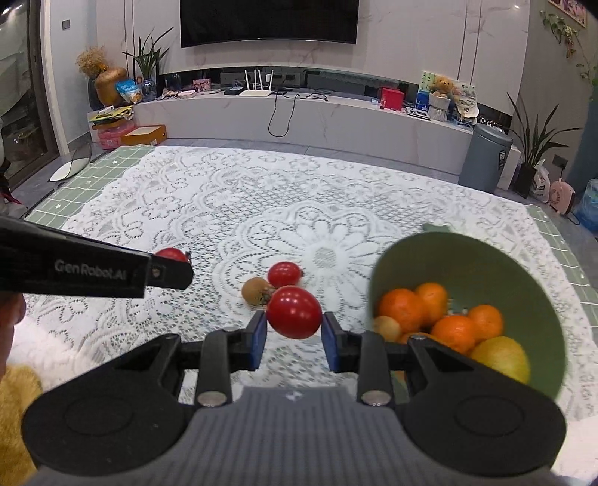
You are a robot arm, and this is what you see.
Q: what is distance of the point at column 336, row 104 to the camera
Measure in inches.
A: 58.1 in.
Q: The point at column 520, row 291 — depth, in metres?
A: 0.212 m.
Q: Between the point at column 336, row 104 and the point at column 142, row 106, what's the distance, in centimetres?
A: 144.4 cm.
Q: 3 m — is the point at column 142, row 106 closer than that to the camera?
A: Yes.
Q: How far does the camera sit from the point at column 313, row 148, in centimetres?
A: 166.2 cm.
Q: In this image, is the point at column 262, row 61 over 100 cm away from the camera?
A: Yes.
